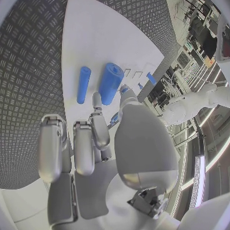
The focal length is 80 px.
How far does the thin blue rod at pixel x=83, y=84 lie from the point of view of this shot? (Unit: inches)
Approx. 3.9 inches.
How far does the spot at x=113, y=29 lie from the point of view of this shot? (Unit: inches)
Approx. 3.2 inches.
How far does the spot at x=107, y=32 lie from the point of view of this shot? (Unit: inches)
Approx. 3.2 inches.
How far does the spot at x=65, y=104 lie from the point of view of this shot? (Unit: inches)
Approx. 4.7 inches.
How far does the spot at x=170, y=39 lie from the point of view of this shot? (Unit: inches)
Approx. 7.9 inches.
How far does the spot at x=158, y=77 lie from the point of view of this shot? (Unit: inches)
Approx. 19.3 inches.
